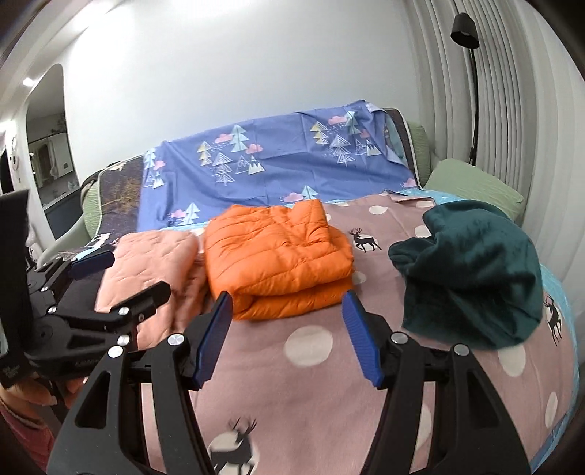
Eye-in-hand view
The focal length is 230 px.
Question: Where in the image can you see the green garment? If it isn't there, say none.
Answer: x=471, y=269

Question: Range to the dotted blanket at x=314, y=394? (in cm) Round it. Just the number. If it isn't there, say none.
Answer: 22

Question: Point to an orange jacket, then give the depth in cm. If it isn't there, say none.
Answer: x=278, y=256, 33 centimetres

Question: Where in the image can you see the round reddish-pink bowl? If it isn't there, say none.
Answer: none

